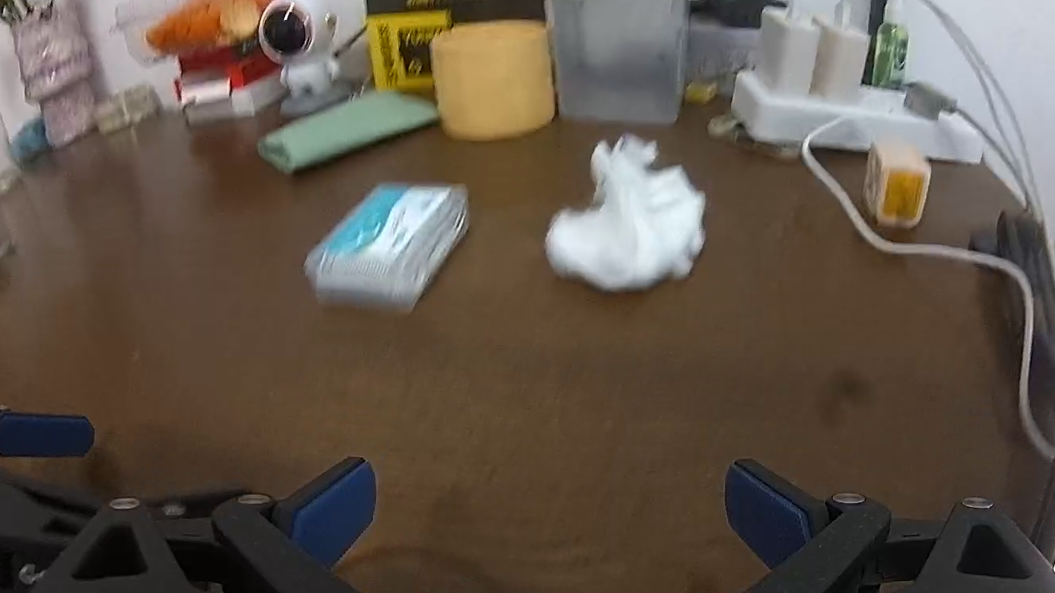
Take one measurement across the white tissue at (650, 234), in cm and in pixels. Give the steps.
True span ≈ 5.4 cm
Edges: (594, 201), (694, 260)
Apparent span = √((694 − 594)² + (260 − 201)²) = 116 px
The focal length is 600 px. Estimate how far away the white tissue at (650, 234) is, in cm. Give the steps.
Depth = focal length × true span ÷ apparent span = 600 × 5.4 ÷ 116 = 27.9 cm
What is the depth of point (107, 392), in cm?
23.1
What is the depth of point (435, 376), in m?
0.229
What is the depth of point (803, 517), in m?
0.102
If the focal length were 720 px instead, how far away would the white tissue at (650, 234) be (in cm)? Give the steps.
Depth = focal length × true span ÷ apparent span = 720 × 5.4 ÷ 116 = 33.5 cm
